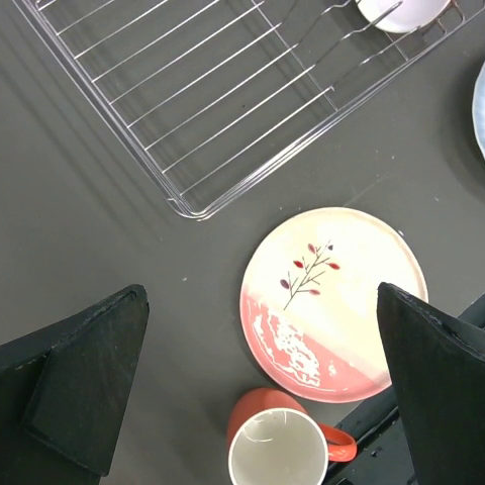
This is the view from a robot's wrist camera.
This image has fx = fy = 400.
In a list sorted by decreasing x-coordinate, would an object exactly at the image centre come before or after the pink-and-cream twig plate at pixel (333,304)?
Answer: after
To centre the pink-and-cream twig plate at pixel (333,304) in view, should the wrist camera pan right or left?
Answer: right
